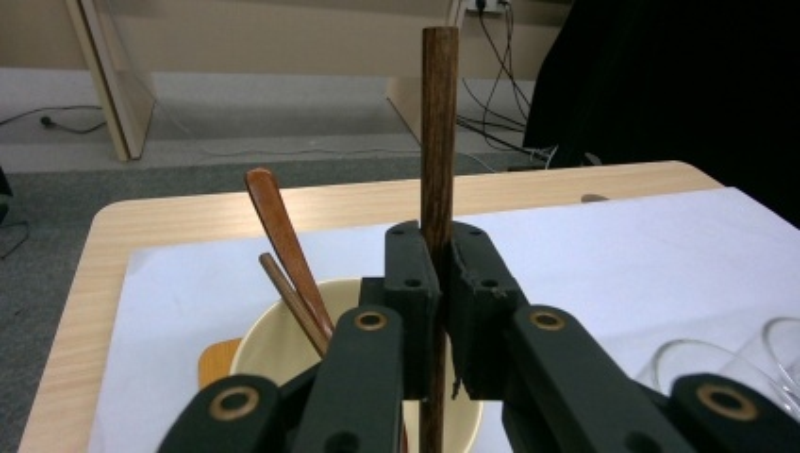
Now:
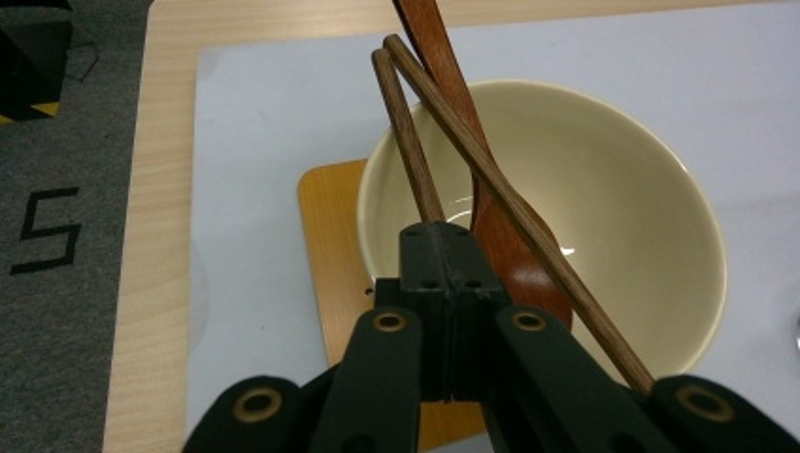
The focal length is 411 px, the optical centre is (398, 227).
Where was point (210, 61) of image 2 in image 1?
[139, 259]
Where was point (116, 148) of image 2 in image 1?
[25, 325]
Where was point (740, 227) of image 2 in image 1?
hidden
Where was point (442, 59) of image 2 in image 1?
[298, 268]
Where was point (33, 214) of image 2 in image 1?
out of view
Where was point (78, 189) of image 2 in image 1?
out of view
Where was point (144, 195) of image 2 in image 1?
[58, 375]
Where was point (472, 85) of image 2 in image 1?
[321, 283]
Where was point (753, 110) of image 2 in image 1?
[553, 280]
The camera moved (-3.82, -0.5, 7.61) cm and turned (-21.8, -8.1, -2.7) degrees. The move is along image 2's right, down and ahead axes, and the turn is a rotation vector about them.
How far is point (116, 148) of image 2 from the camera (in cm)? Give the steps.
In image 1: (25, 325)
Lens distortion: small
With the camera's turn undone = (25, 325) rotated by (21.8, 8.1, 2.7) degrees = (122, 150)
Disparity in x = 122 − 116 = 6 px, too small to triangulate
Estimated depth ≈ 99.1 cm
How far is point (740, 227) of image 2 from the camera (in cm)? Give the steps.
In image 1: hidden, so can't triangulate
Estimated depth ≈ 22.0 cm
